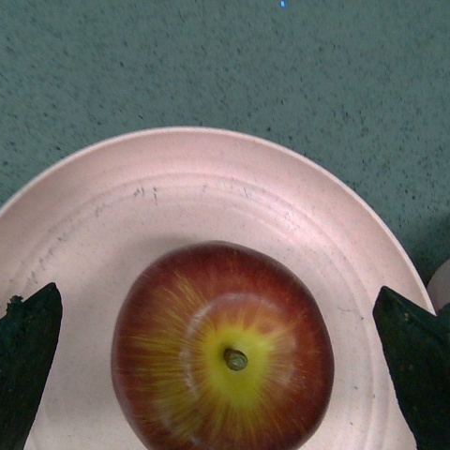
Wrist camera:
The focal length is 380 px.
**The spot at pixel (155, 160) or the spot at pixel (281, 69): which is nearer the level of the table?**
the spot at pixel (281, 69)

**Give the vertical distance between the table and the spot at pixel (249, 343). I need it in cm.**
roughly 7.7 centimetres

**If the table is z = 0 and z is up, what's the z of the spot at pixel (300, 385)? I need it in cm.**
roughly 7.5 centimetres

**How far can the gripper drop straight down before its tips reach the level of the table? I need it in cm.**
roughly 9.1 centimetres

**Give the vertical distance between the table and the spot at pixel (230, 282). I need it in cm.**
roughly 7.8 centimetres

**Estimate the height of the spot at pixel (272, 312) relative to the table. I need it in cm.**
roughly 7.8 centimetres

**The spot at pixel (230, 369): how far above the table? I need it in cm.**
roughly 7.7 centimetres

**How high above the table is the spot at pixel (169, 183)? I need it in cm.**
roughly 1.6 centimetres

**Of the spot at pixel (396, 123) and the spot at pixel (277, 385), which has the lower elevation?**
the spot at pixel (396, 123)

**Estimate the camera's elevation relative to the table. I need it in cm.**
roughly 19.1 centimetres

